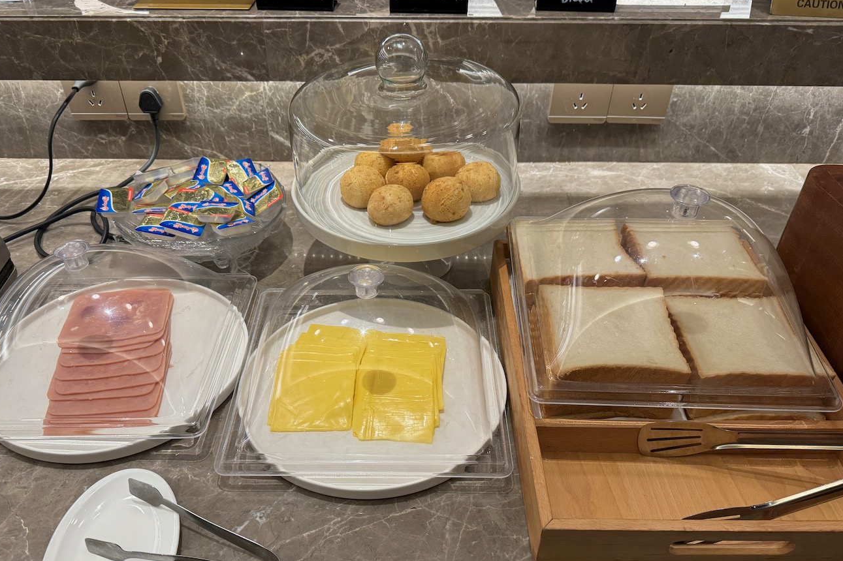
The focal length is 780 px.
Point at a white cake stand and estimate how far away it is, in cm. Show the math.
Position in the image: (411, 230)
Opposite edges: (295, 207), (510, 216)
Size in the image = √((510 - 295)² + (216 - 207)²) = 215 px
Actual size ≈ 24.9 cm
Depth = focal length × actual size / size in the image = 780 × 24.9 / 215 = 90.3 cm
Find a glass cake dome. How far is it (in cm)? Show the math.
Position in the image: (411, 141)
Opposite edges: (295, 161), (514, 145)
Size in the image = √((514 - 295)² + (161 - 145)²) = 220 px
Actual size ≈ 26.3 cm
Depth = focal length × actual size / size in the image = 780 × 26.3 / 220 = 93.2 cm
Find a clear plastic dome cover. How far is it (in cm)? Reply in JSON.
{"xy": [103, 349], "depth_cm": 83.0}
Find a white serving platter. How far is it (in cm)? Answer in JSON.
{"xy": [42, 351], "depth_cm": 85.1}
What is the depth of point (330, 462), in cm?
74.7
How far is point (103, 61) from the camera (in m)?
1.014
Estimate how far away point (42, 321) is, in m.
0.882
